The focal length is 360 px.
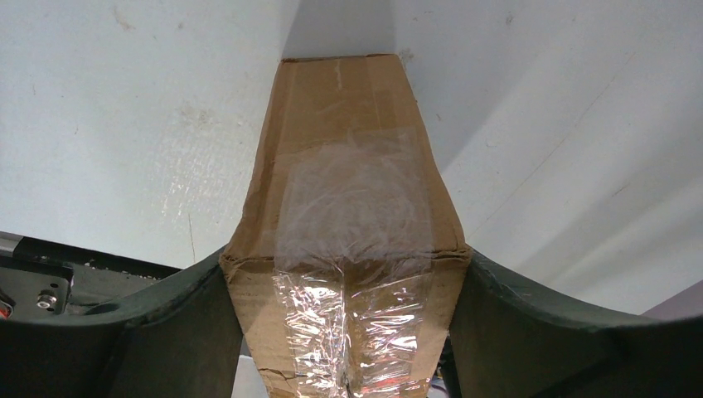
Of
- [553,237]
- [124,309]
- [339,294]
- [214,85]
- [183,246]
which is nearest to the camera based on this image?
[124,309]

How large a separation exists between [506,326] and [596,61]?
0.869 feet

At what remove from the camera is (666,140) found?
326 mm

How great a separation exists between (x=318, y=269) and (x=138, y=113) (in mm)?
200

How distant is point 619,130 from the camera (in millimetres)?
310

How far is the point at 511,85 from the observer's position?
0.264 metres

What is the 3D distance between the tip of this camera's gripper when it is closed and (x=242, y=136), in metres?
0.149

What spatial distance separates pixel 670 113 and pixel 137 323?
1.336ft

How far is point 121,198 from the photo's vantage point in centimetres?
27.7

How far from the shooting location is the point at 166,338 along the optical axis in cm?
7.5

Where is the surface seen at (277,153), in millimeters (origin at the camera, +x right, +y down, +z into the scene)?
(-31, -19, 146)

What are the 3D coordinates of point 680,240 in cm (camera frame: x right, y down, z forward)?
(41.1, 5.2, 44.5)

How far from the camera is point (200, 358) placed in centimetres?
9.2

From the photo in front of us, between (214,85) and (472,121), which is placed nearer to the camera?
(214,85)

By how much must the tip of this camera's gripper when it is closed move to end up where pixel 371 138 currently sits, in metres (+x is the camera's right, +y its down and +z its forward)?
(0.010, -0.044, 0.004)

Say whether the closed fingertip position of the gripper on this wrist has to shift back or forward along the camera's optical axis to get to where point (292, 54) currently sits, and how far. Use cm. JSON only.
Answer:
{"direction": "forward", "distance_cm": 7.6}

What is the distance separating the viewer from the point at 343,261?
0.351 ft

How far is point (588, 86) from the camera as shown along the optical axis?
27.5 centimetres

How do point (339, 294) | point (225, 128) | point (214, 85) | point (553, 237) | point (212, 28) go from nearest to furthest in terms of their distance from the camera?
point (339, 294), point (212, 28), point (214, 85), point (225, 128), point (553, 237)

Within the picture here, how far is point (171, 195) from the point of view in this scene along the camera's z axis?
283 millimetres

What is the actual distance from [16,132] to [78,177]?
43 millimetres

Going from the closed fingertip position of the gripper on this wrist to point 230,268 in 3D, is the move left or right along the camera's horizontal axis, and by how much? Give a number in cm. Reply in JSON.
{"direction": "left", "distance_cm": 3.5}

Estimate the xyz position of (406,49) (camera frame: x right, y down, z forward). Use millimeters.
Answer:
(35, -99, 235)

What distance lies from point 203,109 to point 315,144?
0.429 ft

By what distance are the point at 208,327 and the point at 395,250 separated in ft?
0.188

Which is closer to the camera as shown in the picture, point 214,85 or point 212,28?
point 212,28

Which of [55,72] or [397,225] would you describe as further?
[55,72]
